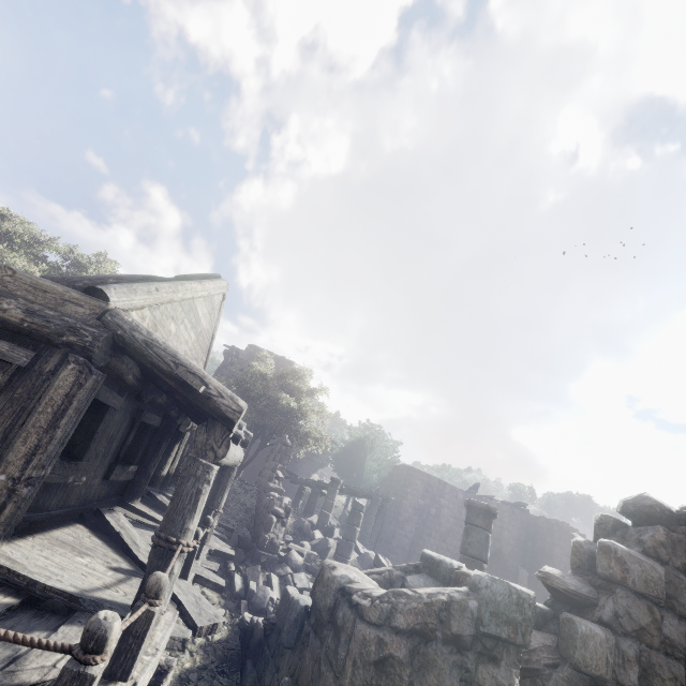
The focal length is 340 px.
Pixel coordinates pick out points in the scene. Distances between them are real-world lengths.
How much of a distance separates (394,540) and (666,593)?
2048cm

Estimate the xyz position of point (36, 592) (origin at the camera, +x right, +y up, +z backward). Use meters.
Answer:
(-3.24, -2.64, -3.63)

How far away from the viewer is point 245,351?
28.7 metres

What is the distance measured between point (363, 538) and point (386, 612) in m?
18.3

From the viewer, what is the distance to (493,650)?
2676 millimetres

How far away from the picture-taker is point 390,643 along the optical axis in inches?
98.8

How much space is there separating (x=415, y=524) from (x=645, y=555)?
68.3ft

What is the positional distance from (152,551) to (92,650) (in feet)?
7.87

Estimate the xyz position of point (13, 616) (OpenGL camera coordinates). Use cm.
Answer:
(-319, -265, -332)

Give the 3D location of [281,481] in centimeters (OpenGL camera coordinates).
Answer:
(-268, -605, -1494)

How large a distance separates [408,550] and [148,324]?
21732 mm

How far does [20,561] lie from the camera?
388cm

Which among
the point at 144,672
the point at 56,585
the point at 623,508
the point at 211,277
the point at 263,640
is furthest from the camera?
the point at 211,277

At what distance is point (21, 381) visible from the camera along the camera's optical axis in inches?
172

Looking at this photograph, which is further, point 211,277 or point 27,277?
point 211,277

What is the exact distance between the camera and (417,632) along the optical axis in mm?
2580

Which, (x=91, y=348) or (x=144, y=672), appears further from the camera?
(x=91, y=348)

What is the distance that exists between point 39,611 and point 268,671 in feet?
10.5

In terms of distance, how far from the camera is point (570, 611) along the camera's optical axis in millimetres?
3670

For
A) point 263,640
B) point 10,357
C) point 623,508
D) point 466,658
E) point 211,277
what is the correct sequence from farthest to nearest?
point 211,277, point 263,640, point 623,508, point 10,357, point 466,658

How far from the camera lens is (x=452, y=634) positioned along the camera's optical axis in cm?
264

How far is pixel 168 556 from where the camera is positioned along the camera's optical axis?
4094mm

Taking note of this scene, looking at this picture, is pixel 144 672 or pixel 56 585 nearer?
pixel 144 672
